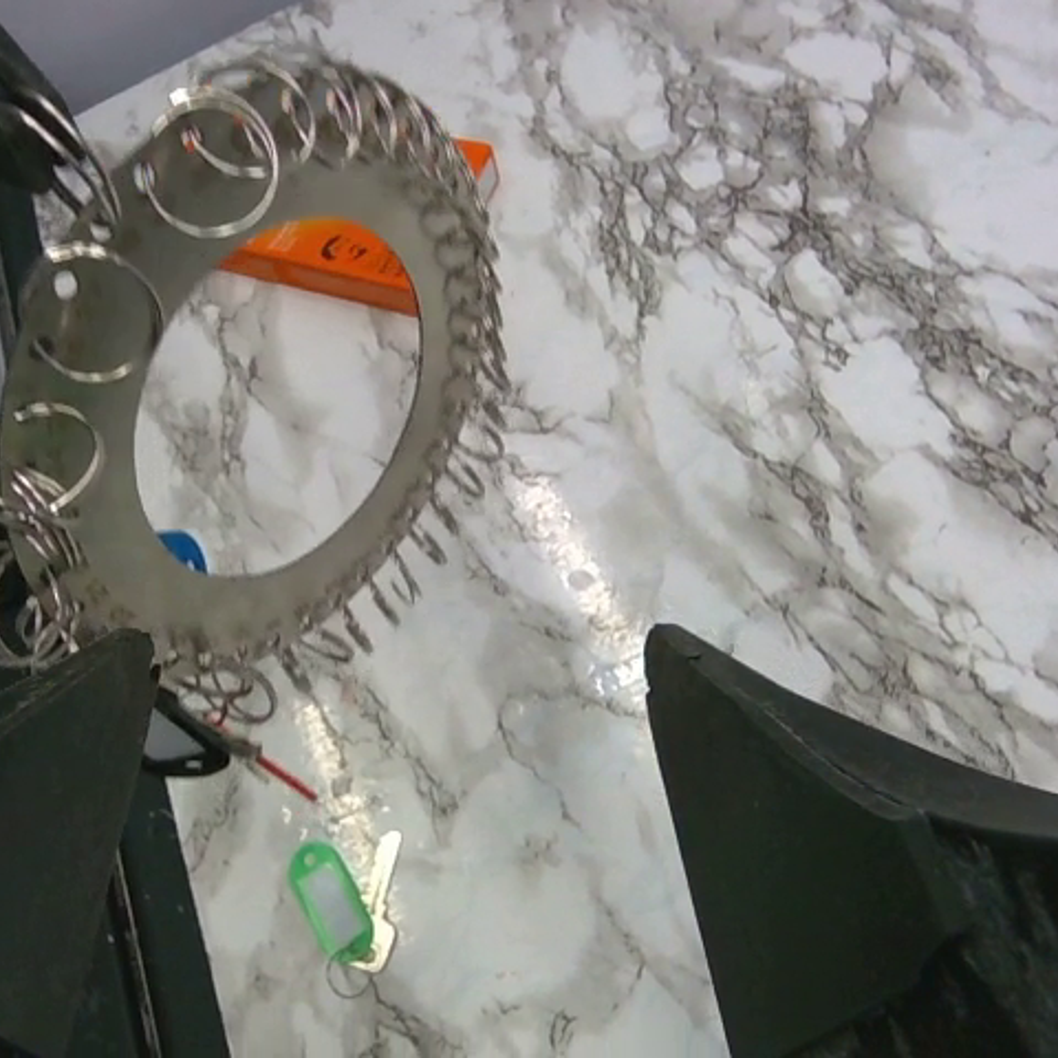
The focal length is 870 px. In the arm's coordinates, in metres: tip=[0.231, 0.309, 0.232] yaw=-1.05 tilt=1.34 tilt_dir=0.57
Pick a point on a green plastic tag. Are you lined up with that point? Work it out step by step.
Green plastic tag: at (322, 882)
Spot straight below the gripper: (536, 823)
Gap right in the image ≈ -0.088 m
Gap up in the image ≈ -0.020 m
Image right, in the arm's axes = (cos(yaw), sin(yaw)) = (cos(-1.05), sin(-1.05)) = (0.498, -0.867)
Image up, in the arm's axes = (-sin(yaw), cos(yaw)) = (0.867, 0.498)
Move = gap right × image right + gap up × image up = -0.088 × (0.498, -0.867) + (-0.020) × (0.867, 0.498) = (-0.061, 0.066) m
Target = tip + move = (0.231, 0.309) + (-0.061, 0.066) = (0.170, 0.375) m
Length of the move = √((-0.061)² + 0.066²) = 0.090 m
Lined up (within 0.02 m)? 0.090 ≥ 0.02, so no
